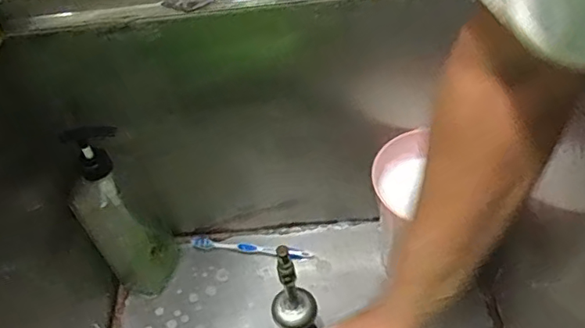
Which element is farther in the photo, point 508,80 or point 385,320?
point 385,320

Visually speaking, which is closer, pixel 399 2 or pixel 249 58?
pixel 399 2

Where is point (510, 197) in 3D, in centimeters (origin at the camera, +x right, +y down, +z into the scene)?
(16.5, 2.5, 40.1)

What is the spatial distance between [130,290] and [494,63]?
0.624m

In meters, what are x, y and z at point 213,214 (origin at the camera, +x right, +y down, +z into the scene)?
(-0.123, 0.079, 0.830)

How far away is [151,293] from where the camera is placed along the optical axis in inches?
30.68

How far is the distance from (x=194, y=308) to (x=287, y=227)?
185 millimetres

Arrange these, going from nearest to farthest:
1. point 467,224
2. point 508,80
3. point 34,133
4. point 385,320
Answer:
point 508,80 → point 467,224 → point 385,320 → point 34,133

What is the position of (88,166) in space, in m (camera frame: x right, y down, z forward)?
(-0.236, 0.003, 0.614)

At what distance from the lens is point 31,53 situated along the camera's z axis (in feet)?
1.771

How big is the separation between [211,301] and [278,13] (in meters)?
0.430

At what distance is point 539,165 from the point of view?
392 mm

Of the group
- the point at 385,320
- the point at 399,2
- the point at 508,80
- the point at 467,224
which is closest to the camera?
the point at 508,80

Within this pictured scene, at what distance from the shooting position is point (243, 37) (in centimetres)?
56.8

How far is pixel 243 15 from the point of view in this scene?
1.783 feet

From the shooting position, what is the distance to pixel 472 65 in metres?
0.364

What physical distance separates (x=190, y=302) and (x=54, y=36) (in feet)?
1.344

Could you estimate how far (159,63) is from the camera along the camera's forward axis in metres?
0.586

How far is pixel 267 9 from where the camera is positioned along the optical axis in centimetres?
54.0

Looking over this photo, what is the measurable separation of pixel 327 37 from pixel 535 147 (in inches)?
10.54

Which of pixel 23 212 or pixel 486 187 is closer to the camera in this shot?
pixel 486 187

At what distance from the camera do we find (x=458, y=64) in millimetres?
370

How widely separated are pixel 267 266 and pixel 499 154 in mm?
477
